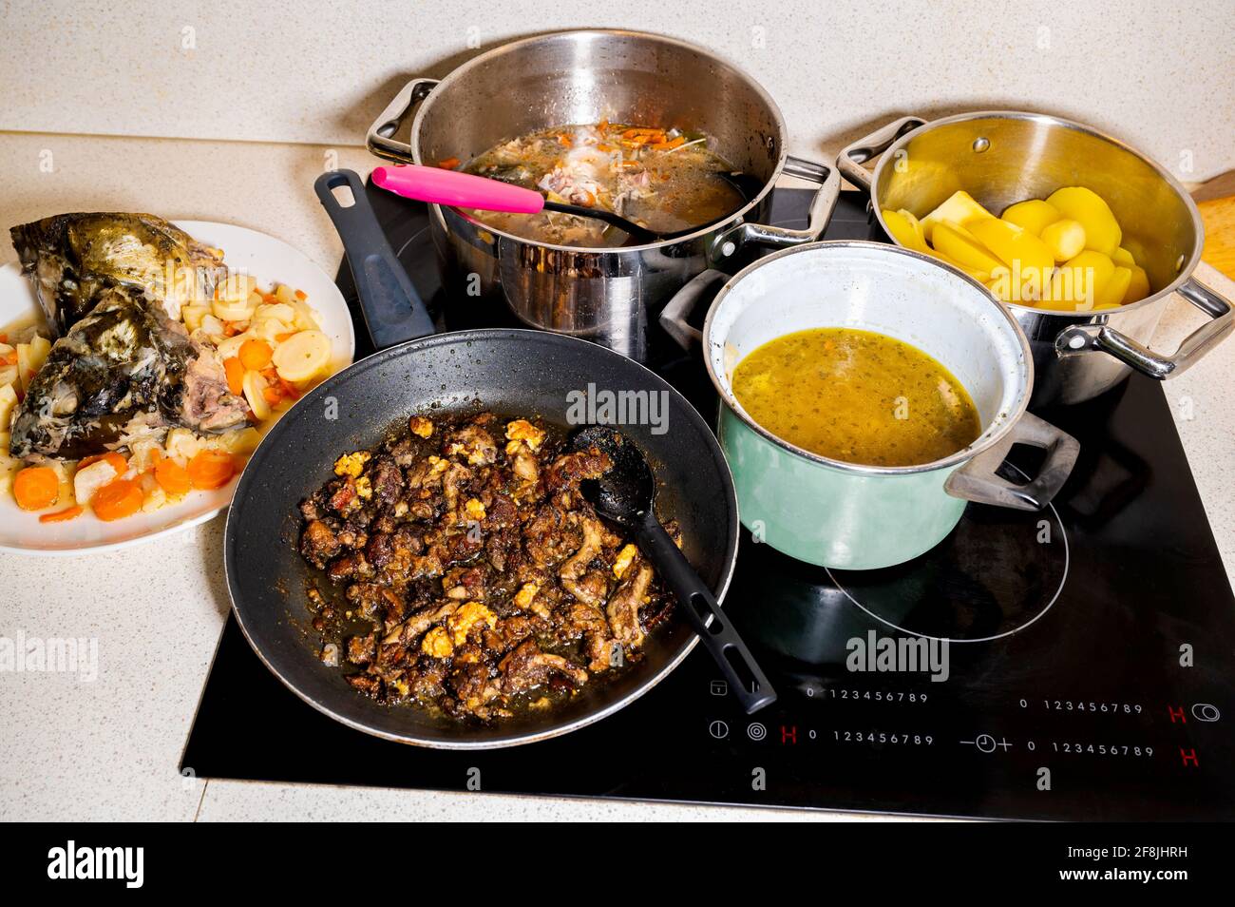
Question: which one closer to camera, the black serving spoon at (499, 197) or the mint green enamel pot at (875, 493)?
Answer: mint green enamel pot

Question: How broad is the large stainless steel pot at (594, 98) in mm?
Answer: 201

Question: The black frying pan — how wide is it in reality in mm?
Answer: 291

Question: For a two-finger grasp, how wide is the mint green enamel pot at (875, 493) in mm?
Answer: 191

